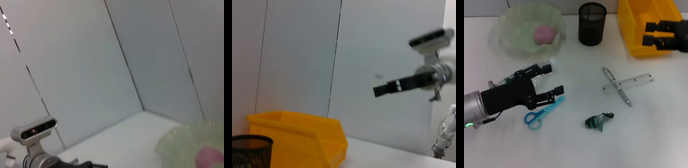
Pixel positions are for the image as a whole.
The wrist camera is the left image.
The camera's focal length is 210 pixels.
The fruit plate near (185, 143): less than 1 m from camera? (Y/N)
Y.
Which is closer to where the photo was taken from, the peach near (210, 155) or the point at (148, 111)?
The peach near (210, 155).
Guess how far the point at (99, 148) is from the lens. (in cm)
Approximately 79.6 cm.
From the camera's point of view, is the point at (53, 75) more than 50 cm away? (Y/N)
Y.
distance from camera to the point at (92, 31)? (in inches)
Roughly 36.0 in from the viewpoint.
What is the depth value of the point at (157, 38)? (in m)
Around 0.693 m.
